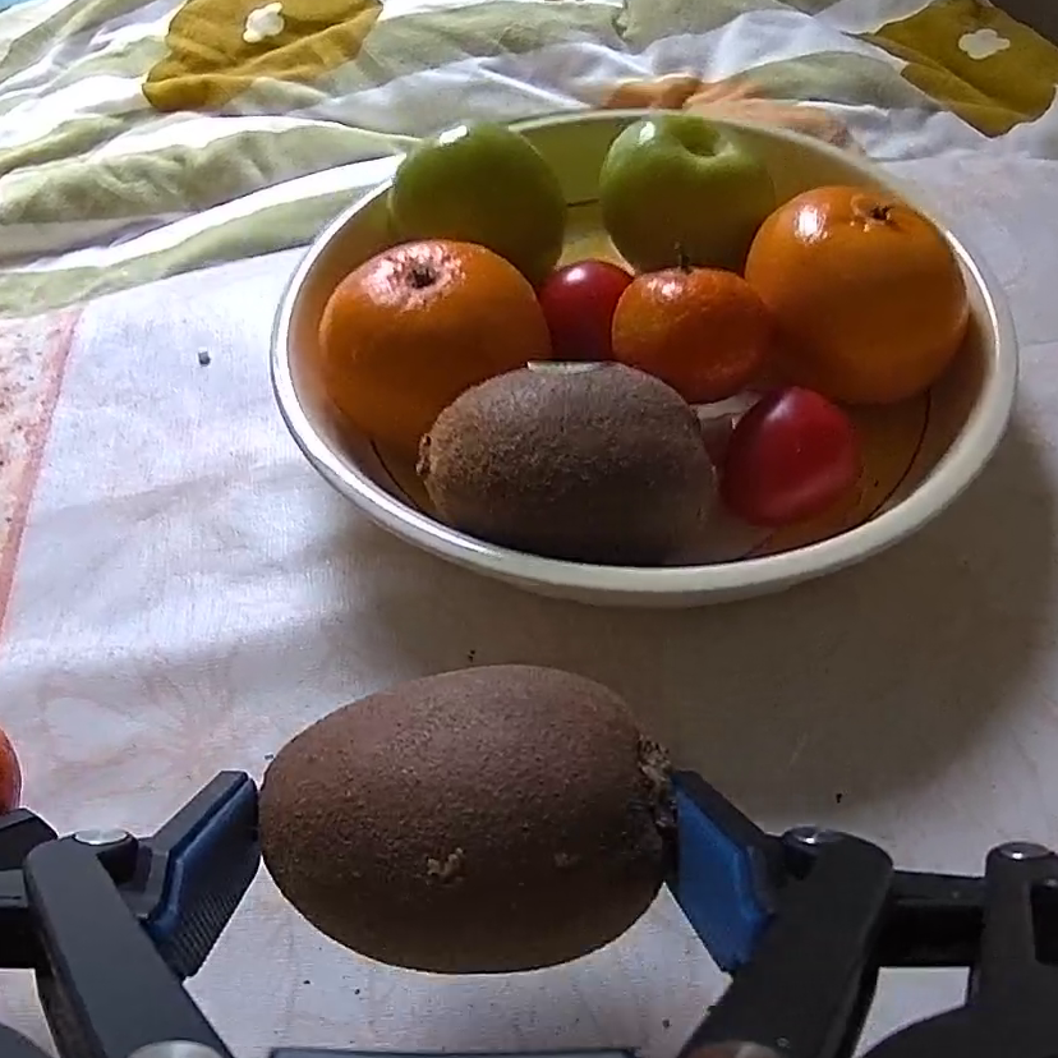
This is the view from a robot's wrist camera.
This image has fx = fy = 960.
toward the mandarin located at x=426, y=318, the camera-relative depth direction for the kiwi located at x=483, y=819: farther
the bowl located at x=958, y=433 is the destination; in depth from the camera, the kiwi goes farther
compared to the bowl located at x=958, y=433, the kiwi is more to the left in this shot.
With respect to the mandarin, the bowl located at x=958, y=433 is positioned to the right in the frame.
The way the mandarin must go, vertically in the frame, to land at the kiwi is down.
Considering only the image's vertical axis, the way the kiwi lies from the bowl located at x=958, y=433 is down.
